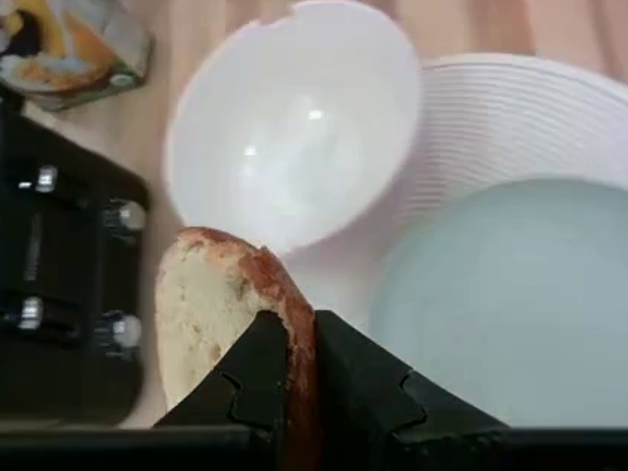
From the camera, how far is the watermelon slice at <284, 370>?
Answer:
I can't see the watermelon slice here.
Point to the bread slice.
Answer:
<205, 304>
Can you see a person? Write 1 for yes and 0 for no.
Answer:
0
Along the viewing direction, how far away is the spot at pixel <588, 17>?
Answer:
35.8cm
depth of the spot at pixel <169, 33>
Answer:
52.7cm
